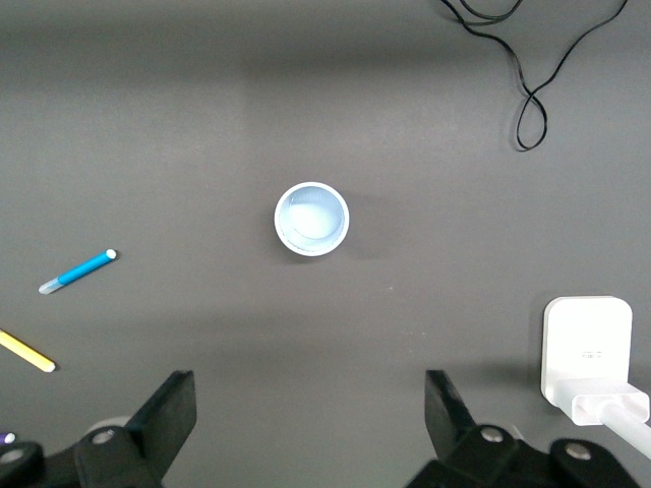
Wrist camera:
Query: Please report the distance between the lens and pixel (248, 405). [cm] Answer in JSON.
Result: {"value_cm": 62.3}
Query: Is pixel (31, 432) further away from the camera than pixel (401, 139)? Answer in JSON.
Result: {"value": true}
Query: distance from camera to pixel (0, 330) (cm)? Answer in JSON.
Result: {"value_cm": 62.0}
Query: Give the depth of pixel (246, 203) relative to the camera. [cm] Answer in JSON.
Result: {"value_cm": 57.7}
Query: Q: distance between pixel (248, 405) and pixel (246, 203) (cm)? Answer in JSON.
Result: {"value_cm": 31.8}
Query: Work out how far pixel (53, 194) is from the camera's viewpoint. [cm] Answer in JSON.
Result: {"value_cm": 58.7}
Query: What's the depth to pixel (310, 26) (cm)? Answer in JSON.
Result: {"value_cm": 54.0}
